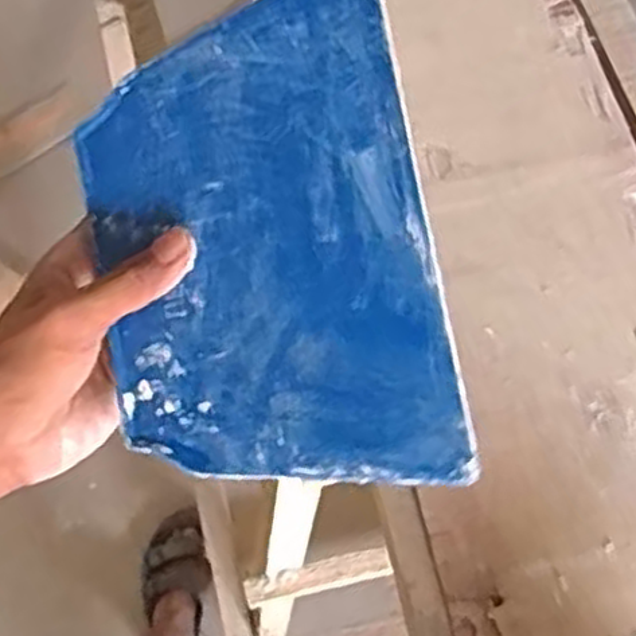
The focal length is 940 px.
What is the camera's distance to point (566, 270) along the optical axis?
1.939ft

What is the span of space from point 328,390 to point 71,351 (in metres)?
0.10

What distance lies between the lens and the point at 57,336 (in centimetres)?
37.7

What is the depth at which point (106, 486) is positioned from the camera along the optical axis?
1530 mm

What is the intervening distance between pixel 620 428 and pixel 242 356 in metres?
0.26

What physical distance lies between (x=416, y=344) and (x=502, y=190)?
0.929 ft

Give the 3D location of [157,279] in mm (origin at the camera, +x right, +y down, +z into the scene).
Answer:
(-66, -16, 392)

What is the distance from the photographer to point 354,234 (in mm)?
381

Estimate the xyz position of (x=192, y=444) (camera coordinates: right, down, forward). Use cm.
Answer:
(-5.2, 5.4, 39.6)

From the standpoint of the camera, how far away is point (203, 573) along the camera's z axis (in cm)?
139.5

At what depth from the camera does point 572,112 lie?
0.65 m

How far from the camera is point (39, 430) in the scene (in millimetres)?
394

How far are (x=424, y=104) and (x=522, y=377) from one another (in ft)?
0.74

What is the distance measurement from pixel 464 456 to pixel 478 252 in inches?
10.23

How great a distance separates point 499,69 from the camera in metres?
0.67

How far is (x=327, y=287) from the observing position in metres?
0.38

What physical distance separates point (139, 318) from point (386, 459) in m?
0.13

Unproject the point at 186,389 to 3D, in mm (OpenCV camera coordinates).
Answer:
(-56, 31, 400)
